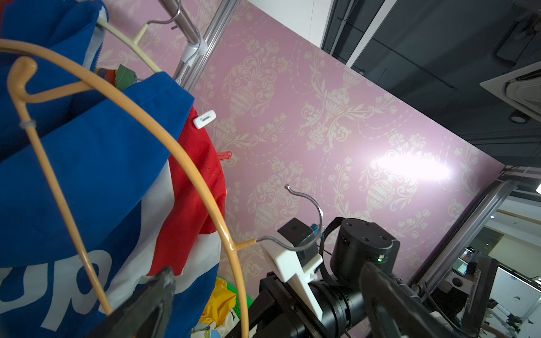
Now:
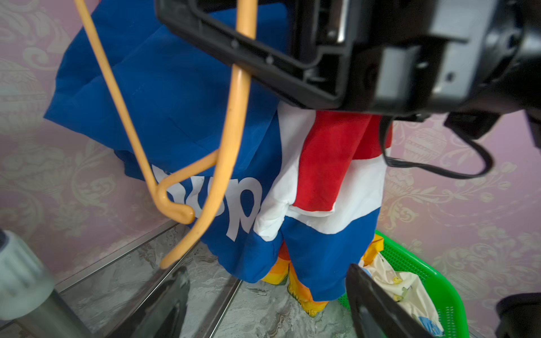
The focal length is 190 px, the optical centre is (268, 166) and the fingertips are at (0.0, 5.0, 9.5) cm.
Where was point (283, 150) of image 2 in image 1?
[141, 228]
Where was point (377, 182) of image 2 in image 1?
[216, 245]
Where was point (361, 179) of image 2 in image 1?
[203, 247]
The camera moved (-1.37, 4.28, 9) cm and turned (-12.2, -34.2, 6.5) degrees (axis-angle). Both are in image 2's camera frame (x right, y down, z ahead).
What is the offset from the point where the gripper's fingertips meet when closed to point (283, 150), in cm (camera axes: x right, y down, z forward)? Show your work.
In image 1: (141, 228)
Lens distortion: small, but non-square pixels can throw off triangulation
Depth ≈ 22.1 cm
Right of the camera ≈ 1.7 cm
Down from the camera ≈ -1.7 cm
Offset = (right, down, depth) − fingertips = (1.7, -1.7, 22.1) − (0.0, 5.0, 9.5) = (1.7, -6.7, 12.6) cm
Would the fingertips close on that exact spot? no
